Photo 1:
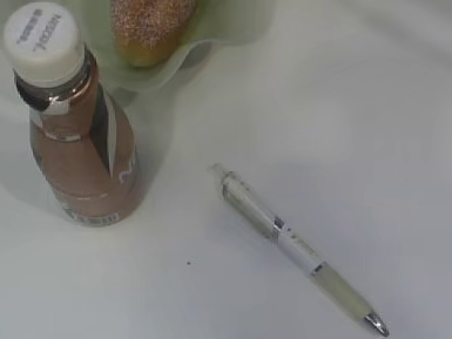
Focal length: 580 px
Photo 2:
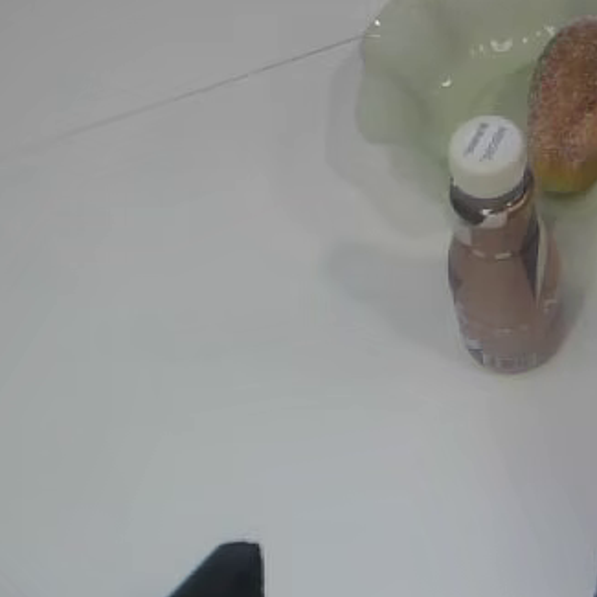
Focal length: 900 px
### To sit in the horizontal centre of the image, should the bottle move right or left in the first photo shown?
Right

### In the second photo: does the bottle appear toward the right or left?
Right

